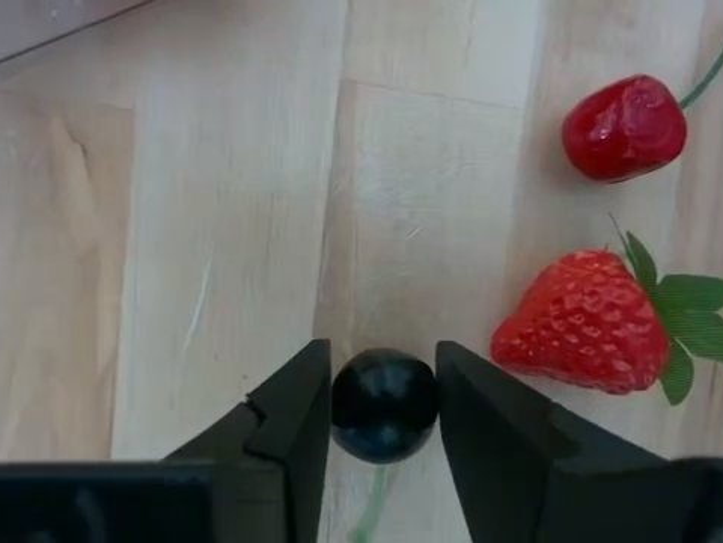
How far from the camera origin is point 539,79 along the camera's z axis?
0.120m

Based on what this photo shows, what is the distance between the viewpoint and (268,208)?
111mm

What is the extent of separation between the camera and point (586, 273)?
0.104 meters

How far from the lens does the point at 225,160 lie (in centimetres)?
10.8

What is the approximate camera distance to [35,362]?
104 mm

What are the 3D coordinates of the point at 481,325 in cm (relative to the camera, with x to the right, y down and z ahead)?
(3.0, 1.3, 12.3)

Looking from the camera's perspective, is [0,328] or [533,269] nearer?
[0,328]

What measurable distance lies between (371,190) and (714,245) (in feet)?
0.309

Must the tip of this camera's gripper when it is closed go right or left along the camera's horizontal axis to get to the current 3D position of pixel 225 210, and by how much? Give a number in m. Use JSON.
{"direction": "left", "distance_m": 0.035}

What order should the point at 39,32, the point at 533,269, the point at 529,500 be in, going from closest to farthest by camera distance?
the point at 529,500 → the point at 39,32 → the point at 533,269

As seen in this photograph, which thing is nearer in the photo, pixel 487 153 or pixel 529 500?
pixel 529 500

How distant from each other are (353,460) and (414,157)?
0.075 meters

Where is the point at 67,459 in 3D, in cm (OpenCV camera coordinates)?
(-6.8, 4.3, 10.8)

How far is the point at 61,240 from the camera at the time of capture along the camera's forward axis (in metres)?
0.103

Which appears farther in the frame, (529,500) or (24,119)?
(24,119)

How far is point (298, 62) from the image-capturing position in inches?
4.31

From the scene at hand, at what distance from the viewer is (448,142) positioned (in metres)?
0.117

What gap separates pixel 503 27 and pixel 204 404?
0.373 feet

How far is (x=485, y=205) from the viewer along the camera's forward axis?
0.120 m

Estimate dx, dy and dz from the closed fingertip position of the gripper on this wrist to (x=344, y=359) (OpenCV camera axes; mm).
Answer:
(-9, 1, 8)

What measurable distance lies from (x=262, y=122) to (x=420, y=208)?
42 mm

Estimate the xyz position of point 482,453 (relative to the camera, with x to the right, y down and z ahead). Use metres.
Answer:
(0.019, 0.029, 0.077)

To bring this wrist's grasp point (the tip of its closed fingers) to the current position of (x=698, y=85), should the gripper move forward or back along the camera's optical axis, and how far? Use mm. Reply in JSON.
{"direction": "forward", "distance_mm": 19}

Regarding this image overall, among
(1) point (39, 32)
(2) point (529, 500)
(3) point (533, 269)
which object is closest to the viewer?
(2) point (529, 500)

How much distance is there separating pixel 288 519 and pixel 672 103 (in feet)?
0.364

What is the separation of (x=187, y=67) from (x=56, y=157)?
0.034 meters

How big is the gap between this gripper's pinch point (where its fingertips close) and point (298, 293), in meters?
0.025
